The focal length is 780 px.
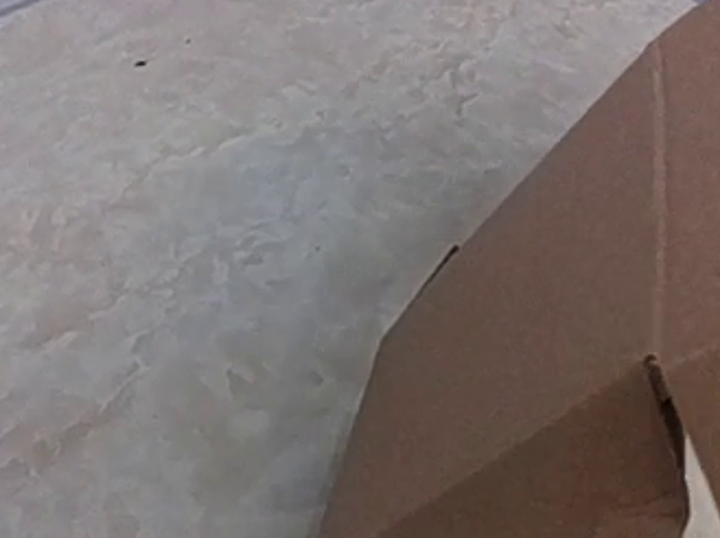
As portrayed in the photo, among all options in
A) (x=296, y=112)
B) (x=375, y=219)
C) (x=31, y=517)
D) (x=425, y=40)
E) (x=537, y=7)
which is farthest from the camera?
(x=537, y=7)

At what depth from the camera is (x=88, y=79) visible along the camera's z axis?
0.442 meters

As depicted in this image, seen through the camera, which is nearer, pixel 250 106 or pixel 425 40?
pixel 250 106

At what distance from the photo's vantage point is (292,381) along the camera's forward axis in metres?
0.315

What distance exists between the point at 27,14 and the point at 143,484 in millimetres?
366

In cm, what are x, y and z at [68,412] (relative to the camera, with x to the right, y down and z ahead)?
(-11.8, 5.5, 29.4)

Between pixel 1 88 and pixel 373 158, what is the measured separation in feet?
0.764

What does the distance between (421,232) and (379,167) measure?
0.051 m

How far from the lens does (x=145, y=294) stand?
33.7cm

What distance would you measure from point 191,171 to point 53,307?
106mm

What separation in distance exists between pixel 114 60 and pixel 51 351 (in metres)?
0.219

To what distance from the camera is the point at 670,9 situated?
595mm

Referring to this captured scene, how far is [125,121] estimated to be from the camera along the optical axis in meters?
0.416

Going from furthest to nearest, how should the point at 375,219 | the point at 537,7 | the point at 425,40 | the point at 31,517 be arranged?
the point at 537,7 → the point at 425,40 → the point at 375,219 → the point at 31,517

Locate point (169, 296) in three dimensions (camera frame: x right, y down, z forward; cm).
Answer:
(-8.5, 1.1, 33.9)

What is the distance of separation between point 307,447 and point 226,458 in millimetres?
32

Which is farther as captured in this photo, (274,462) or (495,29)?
(495,29)

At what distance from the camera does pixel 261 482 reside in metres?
0.283

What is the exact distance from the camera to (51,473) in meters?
0.276

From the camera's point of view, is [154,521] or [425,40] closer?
[154,521]

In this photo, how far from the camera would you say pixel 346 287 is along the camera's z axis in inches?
13.87

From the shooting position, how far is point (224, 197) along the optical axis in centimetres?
38.3

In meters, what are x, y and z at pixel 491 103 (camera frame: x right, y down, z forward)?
(0.078, -0.101, 0.461)
